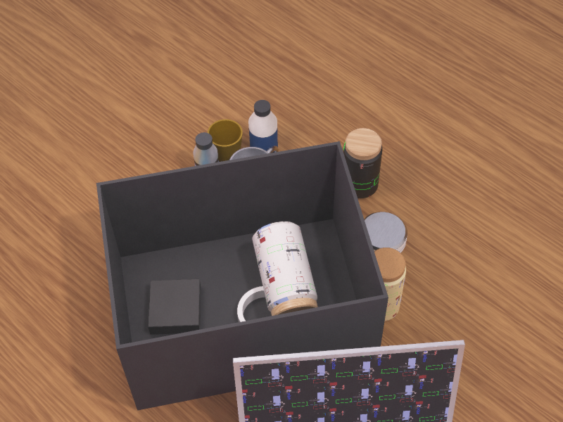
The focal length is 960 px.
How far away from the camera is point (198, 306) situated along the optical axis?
5.294ft

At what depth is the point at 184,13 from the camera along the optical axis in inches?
81.04

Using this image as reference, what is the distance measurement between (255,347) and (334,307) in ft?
0.467

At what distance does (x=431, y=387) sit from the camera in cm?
143.7

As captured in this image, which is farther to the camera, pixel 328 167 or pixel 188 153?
pixel 188 153

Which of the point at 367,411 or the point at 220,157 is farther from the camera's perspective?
the point at 220,157

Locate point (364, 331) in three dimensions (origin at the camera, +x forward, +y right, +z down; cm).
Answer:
(147.9, 12.9, 18.6)

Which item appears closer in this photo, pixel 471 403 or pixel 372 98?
pixel 471 403

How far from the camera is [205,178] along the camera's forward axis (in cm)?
156.8

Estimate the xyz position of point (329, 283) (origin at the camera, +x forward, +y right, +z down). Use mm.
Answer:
(1669, 84, 126)

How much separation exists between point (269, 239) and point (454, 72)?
622 mm

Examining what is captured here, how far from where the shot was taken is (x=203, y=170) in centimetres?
155.0

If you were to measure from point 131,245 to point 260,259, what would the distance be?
250 mm

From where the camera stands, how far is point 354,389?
1424 mm

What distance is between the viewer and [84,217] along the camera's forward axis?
1.758 m

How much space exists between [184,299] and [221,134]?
0.351 m

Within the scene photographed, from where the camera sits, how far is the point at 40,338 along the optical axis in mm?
1618

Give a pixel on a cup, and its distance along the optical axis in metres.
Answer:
(226, 138), 1.814 metres
